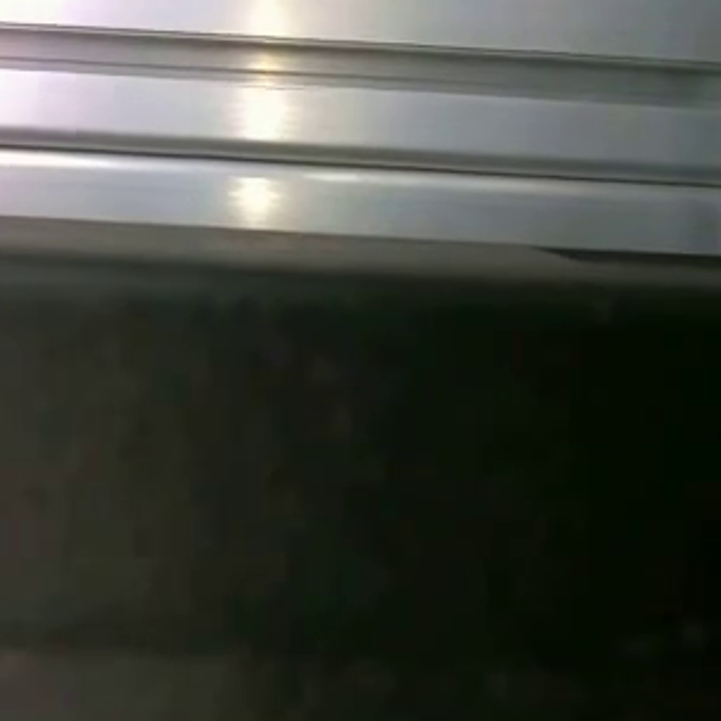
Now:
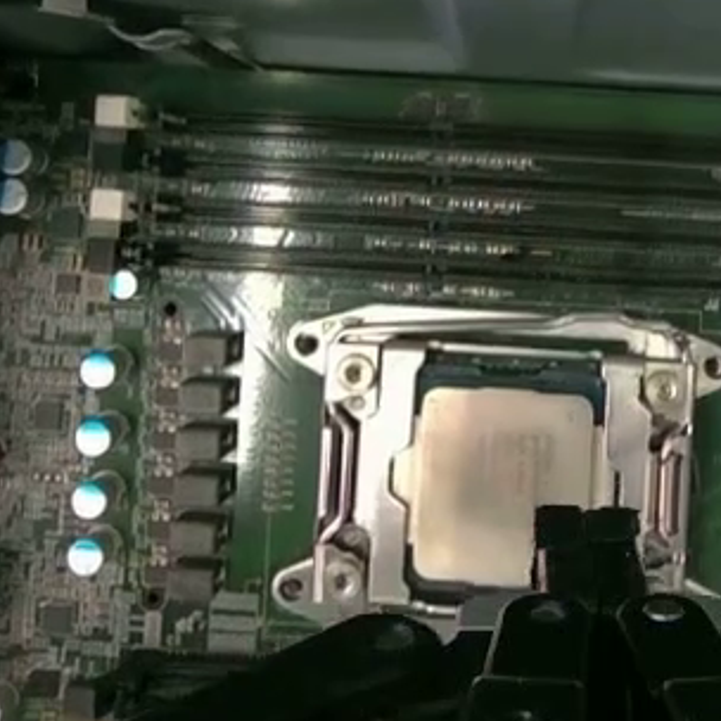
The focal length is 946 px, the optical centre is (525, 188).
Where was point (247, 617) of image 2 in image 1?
out of view
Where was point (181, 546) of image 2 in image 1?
out of view
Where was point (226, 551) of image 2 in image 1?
out of view
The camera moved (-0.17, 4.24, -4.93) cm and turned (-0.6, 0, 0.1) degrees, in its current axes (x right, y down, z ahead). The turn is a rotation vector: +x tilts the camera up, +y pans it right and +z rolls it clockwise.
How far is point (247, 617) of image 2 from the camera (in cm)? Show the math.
In image 1: out of view, so can't triangulate
Depth ≈ 21.3 cm
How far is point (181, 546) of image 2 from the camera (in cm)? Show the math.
In image 1: out of view, so can't triangulate
Depth ≈ 20.8 cm
